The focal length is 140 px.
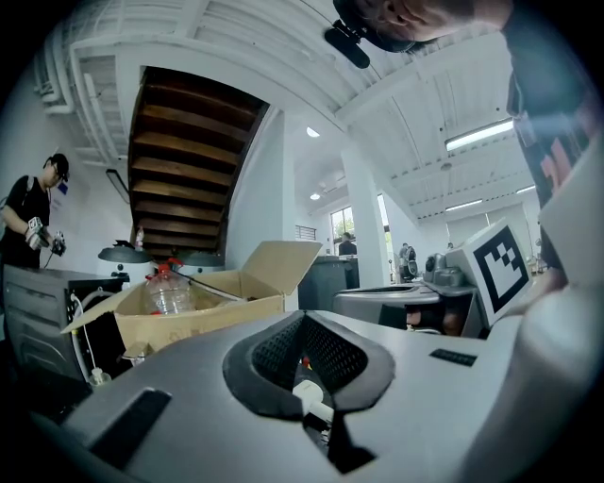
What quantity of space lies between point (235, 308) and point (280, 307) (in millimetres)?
157

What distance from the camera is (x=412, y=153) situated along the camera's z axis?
1.898 metres

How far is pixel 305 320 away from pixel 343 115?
1939 millimetres

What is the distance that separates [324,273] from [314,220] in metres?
3.248

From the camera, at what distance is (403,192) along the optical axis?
3238 millimetres

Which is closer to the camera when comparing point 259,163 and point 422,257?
point 259,163

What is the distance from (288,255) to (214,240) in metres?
2.076

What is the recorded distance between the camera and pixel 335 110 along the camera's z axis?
1331 mm

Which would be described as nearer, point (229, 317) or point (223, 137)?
point (229, 317)

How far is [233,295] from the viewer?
0.585m

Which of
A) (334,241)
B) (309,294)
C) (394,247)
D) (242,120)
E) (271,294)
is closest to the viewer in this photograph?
(271,294)

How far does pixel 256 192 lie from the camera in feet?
4.392

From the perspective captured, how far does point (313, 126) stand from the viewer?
4.358ft

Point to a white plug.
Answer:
(311, 401)

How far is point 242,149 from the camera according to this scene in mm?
1429

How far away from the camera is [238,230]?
5.693 ft

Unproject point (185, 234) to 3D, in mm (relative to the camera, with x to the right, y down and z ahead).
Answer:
(-1895, -99, 1900)

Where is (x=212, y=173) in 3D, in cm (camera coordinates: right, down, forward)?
(-111.6, -83.3, 148.2)
